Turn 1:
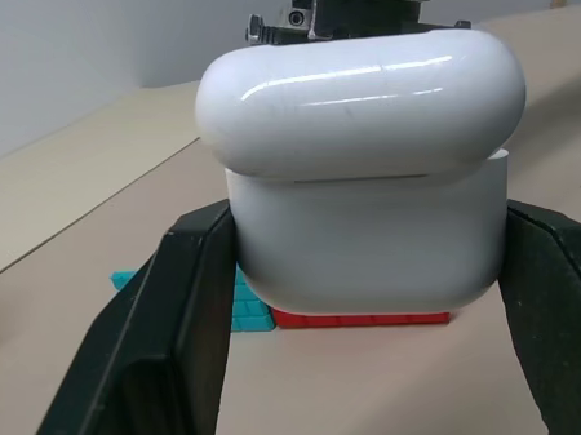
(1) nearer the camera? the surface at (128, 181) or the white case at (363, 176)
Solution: The white case at (363, 176).
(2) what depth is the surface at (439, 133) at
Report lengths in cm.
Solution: About 7.1 cm.
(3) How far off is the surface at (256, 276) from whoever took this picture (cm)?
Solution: About 9.2 cm.
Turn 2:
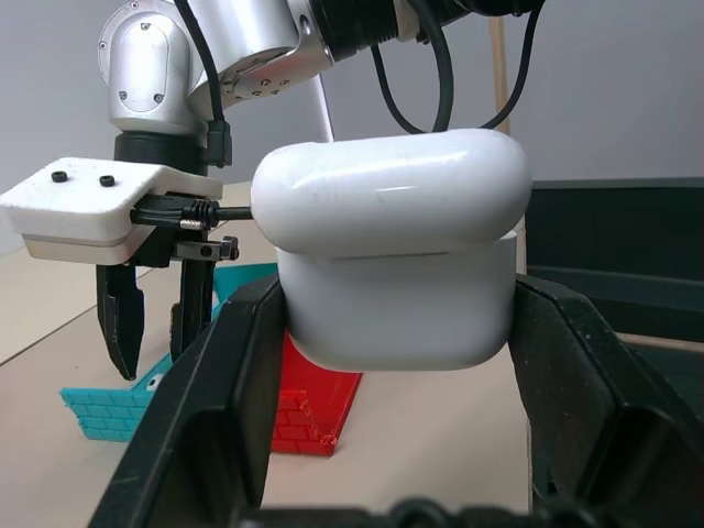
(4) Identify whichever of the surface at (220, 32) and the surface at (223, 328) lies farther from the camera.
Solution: The surface at (220, 32).
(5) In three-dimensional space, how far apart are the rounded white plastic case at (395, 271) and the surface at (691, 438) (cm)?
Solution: About 5.1 cm.
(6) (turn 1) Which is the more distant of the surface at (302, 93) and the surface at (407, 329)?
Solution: The surface at (407, 329).
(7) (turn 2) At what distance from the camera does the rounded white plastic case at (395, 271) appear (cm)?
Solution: About 8.5 cm.
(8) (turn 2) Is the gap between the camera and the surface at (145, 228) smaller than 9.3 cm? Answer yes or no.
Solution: No.
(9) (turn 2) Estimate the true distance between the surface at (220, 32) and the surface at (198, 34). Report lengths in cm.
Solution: About 1.2 cm.
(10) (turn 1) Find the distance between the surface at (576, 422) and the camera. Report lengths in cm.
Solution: About 6.6 cm.
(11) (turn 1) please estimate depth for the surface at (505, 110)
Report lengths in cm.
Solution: About 7.1 cm.
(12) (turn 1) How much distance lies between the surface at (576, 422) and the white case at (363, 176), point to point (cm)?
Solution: About 4.5 cm.
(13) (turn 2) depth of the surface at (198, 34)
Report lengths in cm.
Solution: About 19.7 cm.
